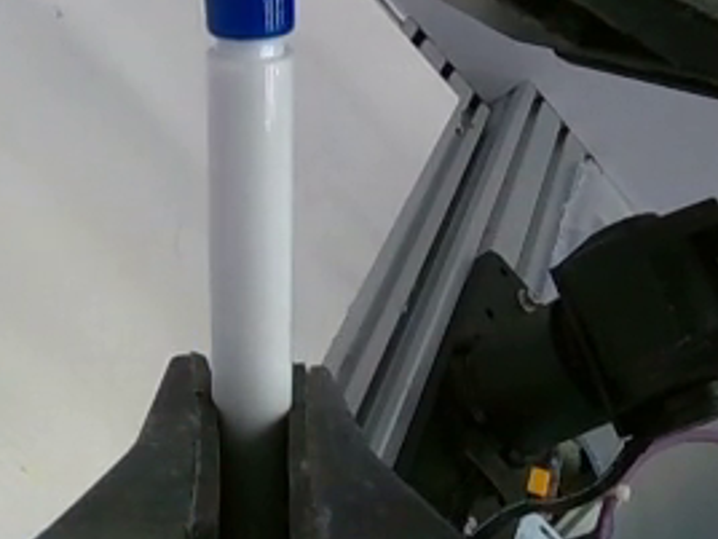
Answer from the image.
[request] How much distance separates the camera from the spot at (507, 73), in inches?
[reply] 29.8 in.
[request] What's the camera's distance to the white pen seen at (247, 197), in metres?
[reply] 0.106 m.
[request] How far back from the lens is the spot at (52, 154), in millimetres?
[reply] 400 mm.
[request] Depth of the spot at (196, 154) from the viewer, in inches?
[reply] 18.3 in.
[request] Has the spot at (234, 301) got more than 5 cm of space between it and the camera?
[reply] Yes.
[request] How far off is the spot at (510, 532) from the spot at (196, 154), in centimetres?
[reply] 22.9 cm.
